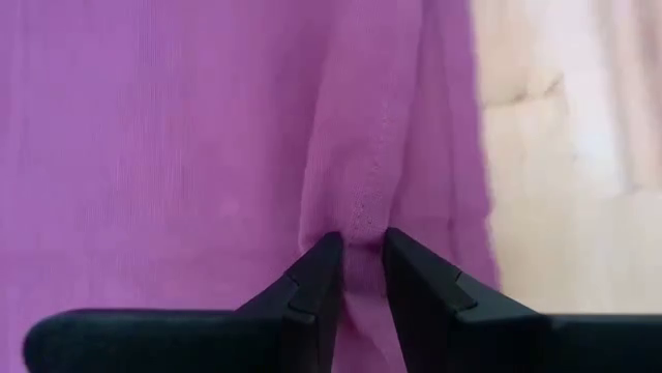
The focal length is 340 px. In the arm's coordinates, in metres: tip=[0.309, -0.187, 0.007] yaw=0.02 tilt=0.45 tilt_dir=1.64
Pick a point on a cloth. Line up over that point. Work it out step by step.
Cloth: pixel (229, 127)
Where the gripper would land: (364, 248)
Gap right in the image ≈ -0.050 m
Gap up in the image ≈ 0.044 m
Image right, in the arm's axes = (cos(yaw), sin(yaw)) = (cos(0.02), sin(0.02)) = (1.000, 0.020)
Image up, in the arm's axes = (-sin(yaw), cos(yaw)) = (-0.020, 1.000)
Move = gap right × image right + gap up × image up = -0.050 × (1.000, 0.020) + 0.044 × (-0.020, 1.000) = (-0.051, 0.043) m
Target = tip + move = (0.309, -0.187) + (-0.051, 0.043) = (0.258, -0.144) m
Distance to move = √((-0.051)² + 0.043²) = 0.067 m
Already lined up (within 0.02 m)? 0.067 ≥ 0.02, so no
